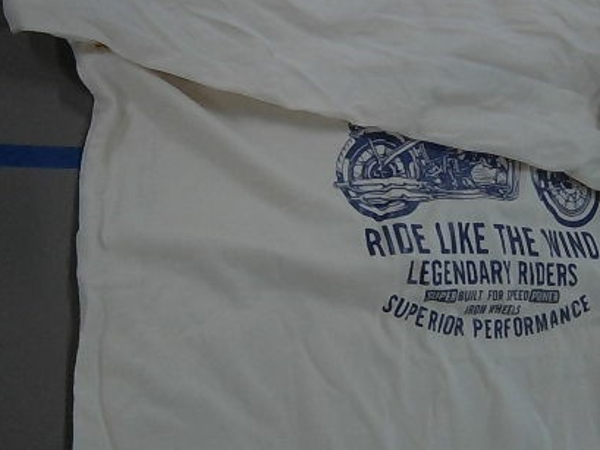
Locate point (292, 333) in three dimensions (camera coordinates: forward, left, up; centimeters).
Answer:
(32.8, 0.4, -5.1)

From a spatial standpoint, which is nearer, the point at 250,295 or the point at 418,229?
the point at 250,295

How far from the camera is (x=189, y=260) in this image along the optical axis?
12.37 inches

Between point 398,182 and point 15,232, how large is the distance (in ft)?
0.626

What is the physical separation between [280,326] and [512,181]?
0.164m

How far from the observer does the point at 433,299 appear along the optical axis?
35.9cm

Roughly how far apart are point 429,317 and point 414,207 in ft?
0.188

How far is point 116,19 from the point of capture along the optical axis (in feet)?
1.041

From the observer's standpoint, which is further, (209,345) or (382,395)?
(382,395)

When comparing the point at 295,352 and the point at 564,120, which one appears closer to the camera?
the point at 295,352

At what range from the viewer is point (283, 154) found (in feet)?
1.122

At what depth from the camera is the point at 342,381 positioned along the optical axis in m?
0.334

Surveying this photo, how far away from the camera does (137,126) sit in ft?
1.039

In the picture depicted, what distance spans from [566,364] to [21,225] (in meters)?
0.296

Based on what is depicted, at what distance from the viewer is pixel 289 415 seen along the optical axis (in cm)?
32.2

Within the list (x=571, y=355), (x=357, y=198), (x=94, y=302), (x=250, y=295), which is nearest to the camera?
(x=94, y=302)

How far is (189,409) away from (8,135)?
146 mm

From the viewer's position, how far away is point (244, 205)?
32.8 cm

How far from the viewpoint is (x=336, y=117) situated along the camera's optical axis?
35.6 centimetres

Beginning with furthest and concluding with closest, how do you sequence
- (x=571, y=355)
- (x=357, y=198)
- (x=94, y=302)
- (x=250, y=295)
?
(x=571, y=355), (x=357, y=198), (x=250, y=295), (x=94, y=302)

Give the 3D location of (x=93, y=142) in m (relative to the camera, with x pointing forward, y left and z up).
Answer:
(0.309, 0.095, 0.038)

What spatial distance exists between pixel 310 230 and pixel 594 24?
246 millimetres

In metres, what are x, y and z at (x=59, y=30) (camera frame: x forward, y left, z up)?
(0.301, 0.109, 0.088)
